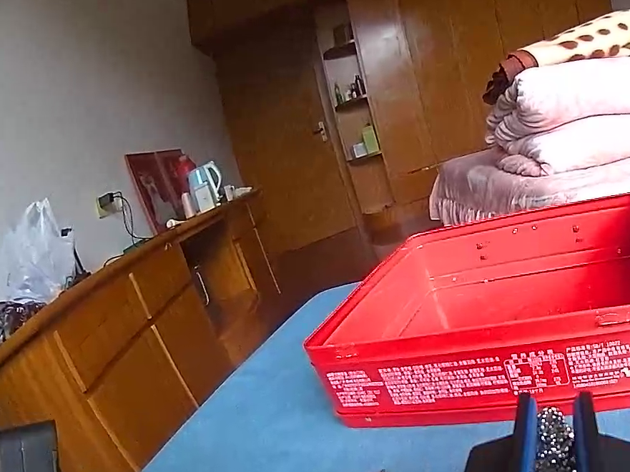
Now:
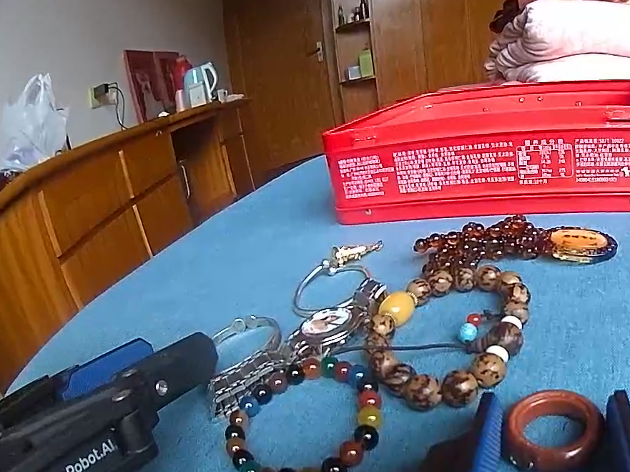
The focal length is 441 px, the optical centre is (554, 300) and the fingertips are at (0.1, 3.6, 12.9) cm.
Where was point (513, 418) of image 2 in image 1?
out of view
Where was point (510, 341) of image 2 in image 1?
out of view
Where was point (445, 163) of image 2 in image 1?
[434, 379]
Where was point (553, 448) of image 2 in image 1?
out of view
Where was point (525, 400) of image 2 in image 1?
out of view
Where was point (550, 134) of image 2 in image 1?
[538, 346]
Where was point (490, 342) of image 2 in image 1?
out of view
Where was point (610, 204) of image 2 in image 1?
[613, 404]
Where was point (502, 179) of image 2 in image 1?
[495, 391]
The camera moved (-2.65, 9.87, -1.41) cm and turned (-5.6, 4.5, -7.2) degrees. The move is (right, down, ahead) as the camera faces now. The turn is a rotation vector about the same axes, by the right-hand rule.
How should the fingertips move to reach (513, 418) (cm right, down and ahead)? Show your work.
Same point in image 1: out of view, so can't triangulate
Depth ≈ 12.2 cm
Right of the camera = (x - centre x) · depth / focal length = (513 - 554) · 12.2 / 441 = -1.1 cm
Down from the camera = (y - centre y) · depth / focal length = (418 - 300) · 12.2 / 441 = 3.3 cm
From the fingertips = (right, down, depth) - fingertips = (-1.1, 3.3, 12.2) - (0.1, 3.6, 12.9) = (-1.2, -0.3, -0.7) cm
Between the fingers? yes
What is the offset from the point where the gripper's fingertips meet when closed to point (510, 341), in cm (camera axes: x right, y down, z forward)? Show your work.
Same point in image 1: out of view, so can't triangulate
Depth ≈ 15.1 cm
Right of the camera = (x - centre x) · depth / focal length = (510 - 554) · 15.1 / 441 = -1.5 cm
Down from the camera = (y - centre y) · depth / focal length = (341 - 300) · 15.1 / 441 = 1.4 cm
From the fingertips = (right, down, depth) - fingertips = (-1.5, 1.4, 15.1) - (0.1, 3.6, 12.9) = (-1.6, -2.2, 2.2) cm
Between the fingers? no
